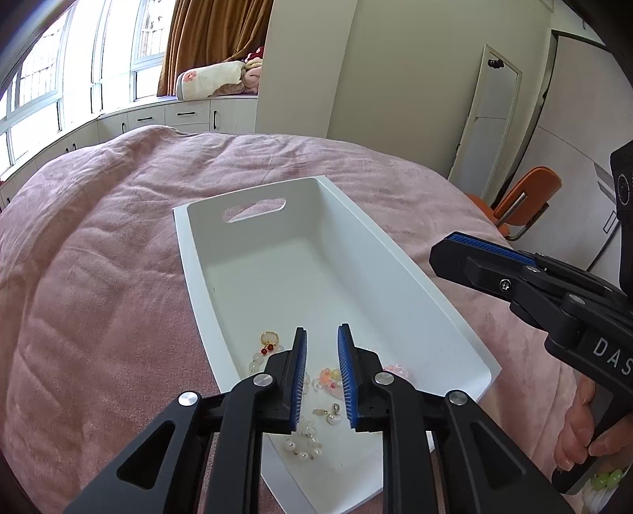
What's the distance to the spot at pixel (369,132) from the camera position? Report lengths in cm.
115.3 centimeters
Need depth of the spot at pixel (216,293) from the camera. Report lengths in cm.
26.9 centimeters
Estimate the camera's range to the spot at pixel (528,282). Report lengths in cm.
7.7 centimeters
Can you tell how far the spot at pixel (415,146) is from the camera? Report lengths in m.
1.222 meters
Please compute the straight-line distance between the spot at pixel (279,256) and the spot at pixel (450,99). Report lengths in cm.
144.3 centimeters
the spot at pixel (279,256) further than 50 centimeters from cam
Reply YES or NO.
NO
